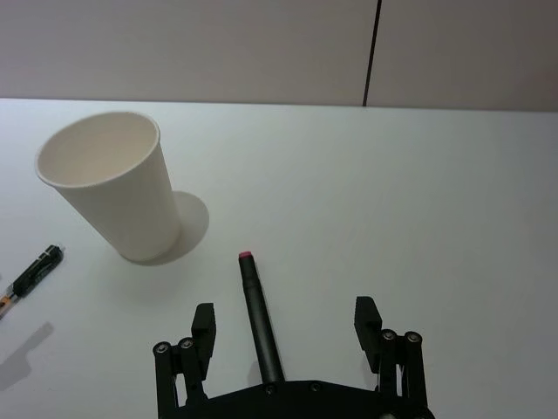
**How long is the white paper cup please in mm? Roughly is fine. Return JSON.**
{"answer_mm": 124}

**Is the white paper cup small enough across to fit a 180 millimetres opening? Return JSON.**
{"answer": true}

